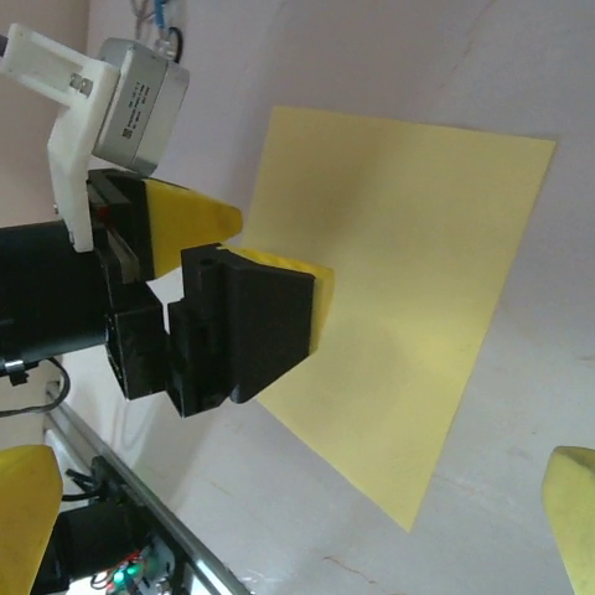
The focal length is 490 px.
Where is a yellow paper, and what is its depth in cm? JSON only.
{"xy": [414, 210], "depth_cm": 24.8}
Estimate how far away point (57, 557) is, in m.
0.407
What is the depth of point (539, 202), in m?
0.202
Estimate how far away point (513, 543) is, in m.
0.207
